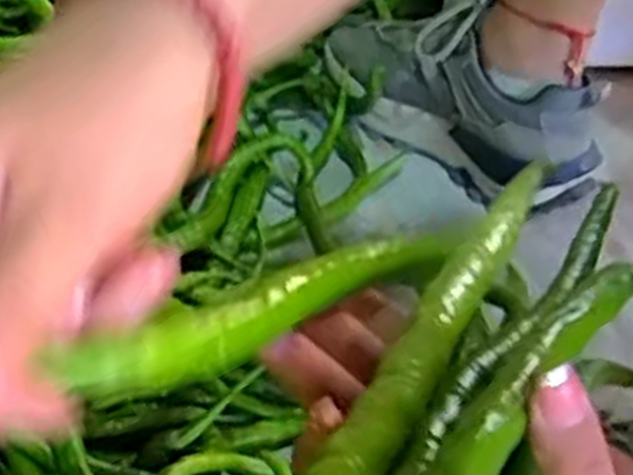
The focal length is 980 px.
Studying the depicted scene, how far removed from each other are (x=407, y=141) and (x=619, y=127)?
167mm

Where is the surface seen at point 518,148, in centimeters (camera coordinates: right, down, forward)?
(13.4, -5.9, 67.5)

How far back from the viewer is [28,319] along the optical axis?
195mm

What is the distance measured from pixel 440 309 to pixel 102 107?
120 millimetres

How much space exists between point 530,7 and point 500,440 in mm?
455

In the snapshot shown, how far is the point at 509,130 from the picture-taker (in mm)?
672

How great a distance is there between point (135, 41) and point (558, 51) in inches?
19.00

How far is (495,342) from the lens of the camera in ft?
0.986

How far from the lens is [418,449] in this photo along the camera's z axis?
0.816 feet

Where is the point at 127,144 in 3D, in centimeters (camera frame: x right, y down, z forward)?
(-4.1, -2.0, 21.2)

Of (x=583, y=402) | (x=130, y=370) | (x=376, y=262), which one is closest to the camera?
(x=130, y=370)

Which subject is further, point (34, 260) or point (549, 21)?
point (549, 21)

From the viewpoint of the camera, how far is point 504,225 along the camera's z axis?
1.076ft

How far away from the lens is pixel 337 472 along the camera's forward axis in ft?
0.768

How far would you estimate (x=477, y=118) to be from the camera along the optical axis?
26.86 inches

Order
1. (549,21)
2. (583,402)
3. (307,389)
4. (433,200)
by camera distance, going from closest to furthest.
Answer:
(583,402), (307,389), (549,21), (433,200)

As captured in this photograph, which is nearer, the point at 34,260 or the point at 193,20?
the point at 34,260

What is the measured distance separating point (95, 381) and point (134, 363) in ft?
0.035

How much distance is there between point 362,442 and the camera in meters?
0.240

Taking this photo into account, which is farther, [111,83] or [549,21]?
[549,21]

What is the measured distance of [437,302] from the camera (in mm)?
285

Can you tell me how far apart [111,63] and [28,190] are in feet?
0.115

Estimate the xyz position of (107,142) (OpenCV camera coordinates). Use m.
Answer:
(-0.045, -0.020, 0.209)
